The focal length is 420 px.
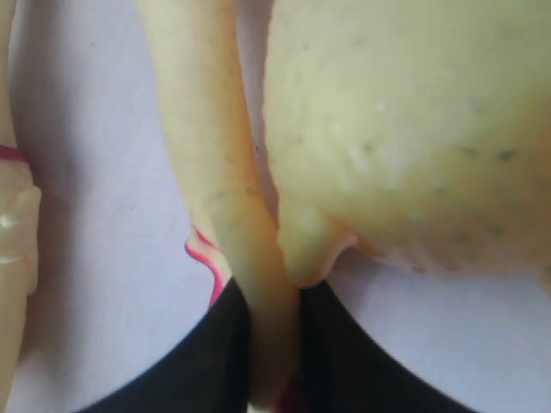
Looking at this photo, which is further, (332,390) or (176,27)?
(176,27)

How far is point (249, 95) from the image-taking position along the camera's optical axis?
162mm

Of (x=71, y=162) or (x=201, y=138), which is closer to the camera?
(x=201, y=138)

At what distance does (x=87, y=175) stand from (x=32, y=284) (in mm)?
50

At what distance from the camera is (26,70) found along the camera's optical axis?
0.205 metres

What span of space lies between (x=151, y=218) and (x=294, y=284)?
0.093m

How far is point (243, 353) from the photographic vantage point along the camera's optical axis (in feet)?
0.290

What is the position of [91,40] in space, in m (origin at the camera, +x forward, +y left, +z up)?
(0.192, 0.082, 0.066)

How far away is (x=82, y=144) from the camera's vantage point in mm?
191

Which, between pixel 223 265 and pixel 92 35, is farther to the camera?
pixel 92 35

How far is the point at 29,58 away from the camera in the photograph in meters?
0.204

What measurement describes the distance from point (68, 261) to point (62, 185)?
0.034 m

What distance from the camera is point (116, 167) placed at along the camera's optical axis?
0.602 feet

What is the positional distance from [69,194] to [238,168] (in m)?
0.121

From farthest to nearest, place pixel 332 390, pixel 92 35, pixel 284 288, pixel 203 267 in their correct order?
pixel 92 35
pixel 203 267
pixel 284 288
pixel 332 390

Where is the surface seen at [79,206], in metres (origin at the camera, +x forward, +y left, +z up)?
(0.189, 0.086, -0.009)

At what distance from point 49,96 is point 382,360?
0.189 meters

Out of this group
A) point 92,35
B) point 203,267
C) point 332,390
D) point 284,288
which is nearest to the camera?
point 332,390

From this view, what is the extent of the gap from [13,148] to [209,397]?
15.6 cm

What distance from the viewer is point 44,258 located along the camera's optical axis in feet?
0.638

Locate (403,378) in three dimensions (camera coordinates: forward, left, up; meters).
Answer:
(0.069, -0.021, -0.031)

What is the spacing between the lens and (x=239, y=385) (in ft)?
0.274

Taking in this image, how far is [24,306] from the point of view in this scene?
0.576 ft
